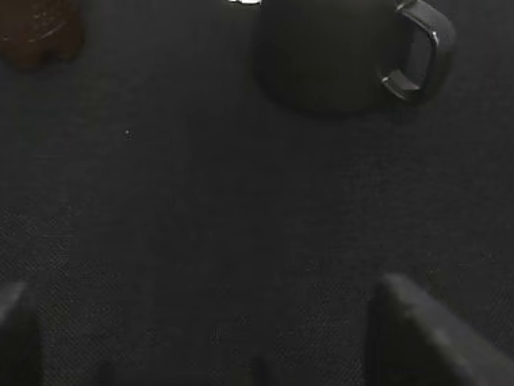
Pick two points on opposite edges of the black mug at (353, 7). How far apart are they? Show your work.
Actual size ≈ 9.0 cm
Edges: (263, 7), (433, 7)
Size in pixels = 433 − 263 = 170 px
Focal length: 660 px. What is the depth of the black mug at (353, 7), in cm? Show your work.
Distance from the camera = focal length × actual size / size in pixels = 660 × 9.0 / 170 = 34.9 cm
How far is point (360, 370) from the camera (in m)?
0.297
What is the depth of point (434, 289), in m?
0.321
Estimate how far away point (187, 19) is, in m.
0.438
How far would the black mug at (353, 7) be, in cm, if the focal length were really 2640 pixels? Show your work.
Distance from the camera = focal length × actual size / size in pixels = 2640 × 9.0 / 170 = 139.8 cm
